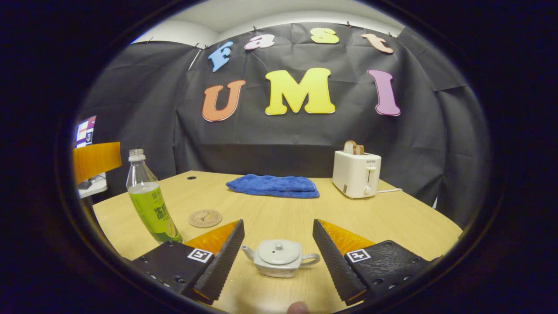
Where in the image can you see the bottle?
(151, 204)

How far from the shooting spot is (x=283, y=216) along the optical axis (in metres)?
0.340

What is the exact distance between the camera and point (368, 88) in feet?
1.627

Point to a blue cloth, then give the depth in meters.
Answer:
(272, 186), 0.531 meters

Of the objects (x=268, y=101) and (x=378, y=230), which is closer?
(x=378, y=230)

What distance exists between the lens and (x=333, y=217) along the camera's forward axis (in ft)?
1.057

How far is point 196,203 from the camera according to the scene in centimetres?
37.4

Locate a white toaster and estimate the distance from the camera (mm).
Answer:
(355, 173), 402 mm

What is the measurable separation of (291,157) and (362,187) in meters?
0.379

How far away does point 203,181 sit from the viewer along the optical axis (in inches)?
24.00

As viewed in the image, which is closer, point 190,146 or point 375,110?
point 375,110

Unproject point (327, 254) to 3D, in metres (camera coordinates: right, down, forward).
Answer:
(0.039, 0.089, 0.087)

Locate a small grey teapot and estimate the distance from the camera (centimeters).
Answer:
[279, 257], 12.9 centimeters

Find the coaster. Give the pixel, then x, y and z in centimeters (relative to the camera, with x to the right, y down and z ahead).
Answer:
(205, 218), at (-19.7, 17.0, 29.4)

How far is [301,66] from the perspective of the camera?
589 millimetres

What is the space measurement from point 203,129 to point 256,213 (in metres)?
0.722

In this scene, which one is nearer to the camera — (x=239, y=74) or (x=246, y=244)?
(x=246, y=244)

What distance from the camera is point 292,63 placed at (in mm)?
599

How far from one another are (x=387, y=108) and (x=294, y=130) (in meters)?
0.506

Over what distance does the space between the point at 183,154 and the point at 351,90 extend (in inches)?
45.65

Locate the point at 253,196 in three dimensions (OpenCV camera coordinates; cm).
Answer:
(-9.8, 14.4, 47.3)

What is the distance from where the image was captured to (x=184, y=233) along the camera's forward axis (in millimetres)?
211
